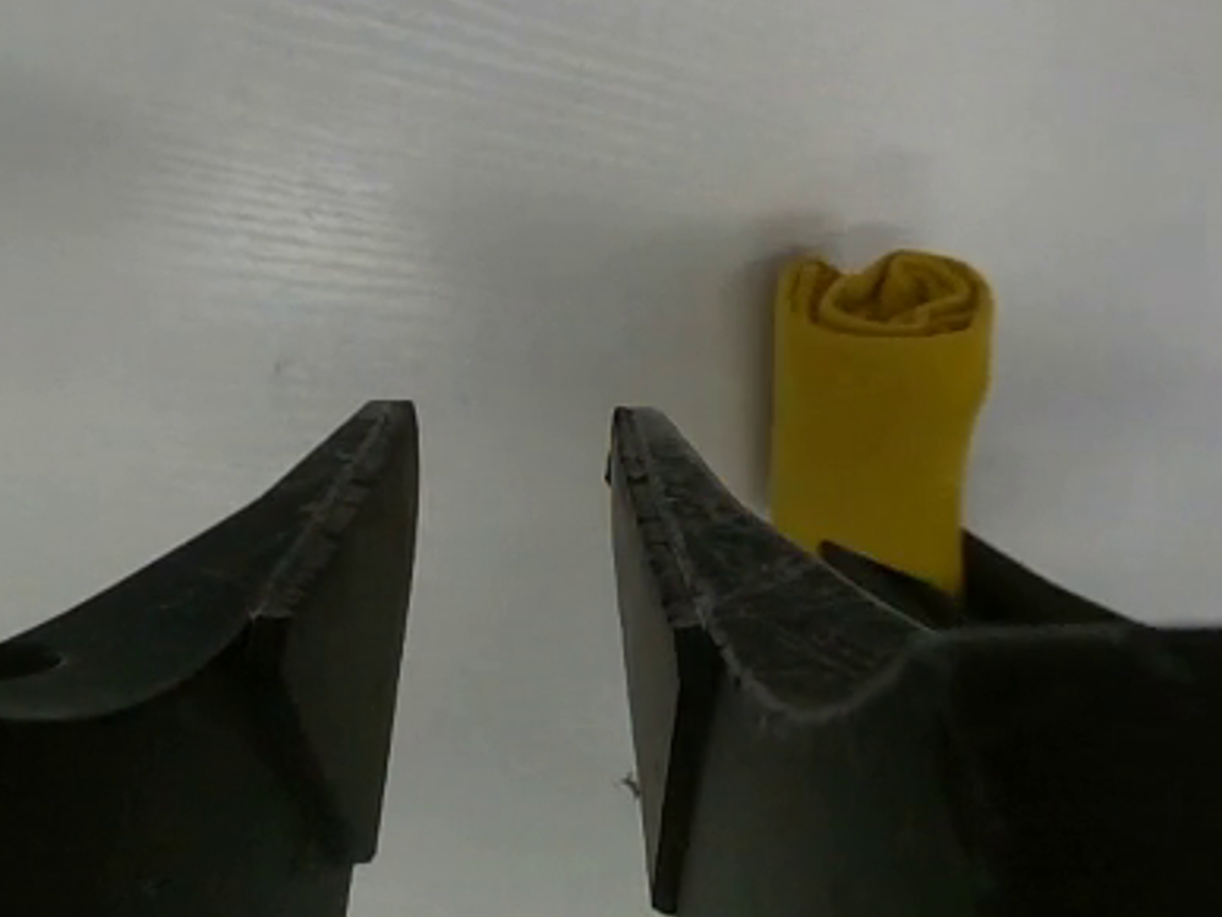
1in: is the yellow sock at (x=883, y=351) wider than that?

Yes.

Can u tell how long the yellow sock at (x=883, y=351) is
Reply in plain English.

I make the yellow sock at (x=883, y=351) about 2.7in.

